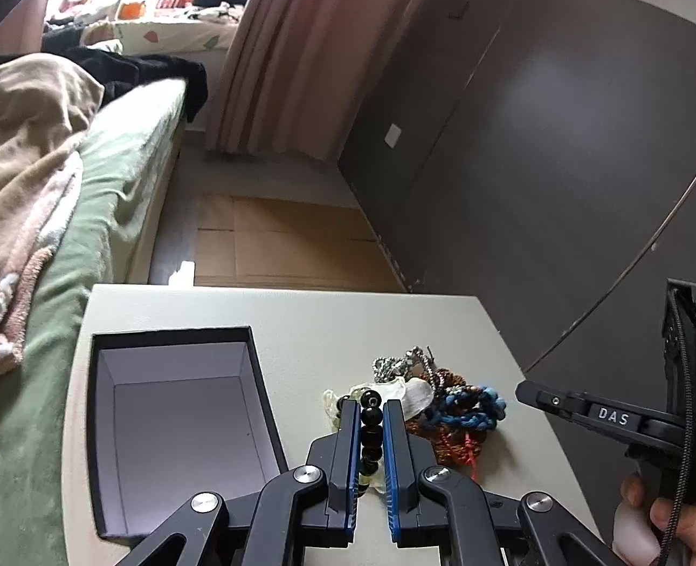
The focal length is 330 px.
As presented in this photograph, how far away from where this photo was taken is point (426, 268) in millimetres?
1035

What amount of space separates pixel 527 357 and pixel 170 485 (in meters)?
0.75

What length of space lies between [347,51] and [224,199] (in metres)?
0.83

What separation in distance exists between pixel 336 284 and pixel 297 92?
0.92 metres

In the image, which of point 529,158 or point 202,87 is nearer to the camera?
point 529,158

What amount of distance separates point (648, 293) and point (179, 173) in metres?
1.55

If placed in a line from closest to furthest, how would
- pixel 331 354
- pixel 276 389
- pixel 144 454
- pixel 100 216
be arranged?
pixel 144 454, pixel 276 389, pixel 331 354, pixel 100 216

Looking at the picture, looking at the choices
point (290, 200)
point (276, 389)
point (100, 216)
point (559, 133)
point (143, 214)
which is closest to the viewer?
point (276, 389)

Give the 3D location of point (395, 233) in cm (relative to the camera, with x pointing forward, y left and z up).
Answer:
(120.1, -17.1, 18.3)

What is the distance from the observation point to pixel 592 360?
526mm

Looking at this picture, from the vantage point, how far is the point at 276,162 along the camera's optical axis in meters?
1.53

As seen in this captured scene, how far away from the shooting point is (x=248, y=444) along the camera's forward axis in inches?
7.60

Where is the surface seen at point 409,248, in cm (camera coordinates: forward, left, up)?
(112.1, -20.8, 12.0)

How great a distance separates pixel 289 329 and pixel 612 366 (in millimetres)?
608

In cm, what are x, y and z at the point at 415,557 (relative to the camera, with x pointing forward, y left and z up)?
(16.4, -4.3, -18.3)

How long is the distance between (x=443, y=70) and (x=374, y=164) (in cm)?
51.6

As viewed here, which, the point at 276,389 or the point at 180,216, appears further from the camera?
the point at 180,216

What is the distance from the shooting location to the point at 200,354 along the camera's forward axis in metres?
0.19

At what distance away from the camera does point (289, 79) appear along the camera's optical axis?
124.8 cm

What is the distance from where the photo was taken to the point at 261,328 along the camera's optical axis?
0.885 ft

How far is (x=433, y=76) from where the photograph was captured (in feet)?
3.35

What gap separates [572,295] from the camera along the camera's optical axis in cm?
58.4
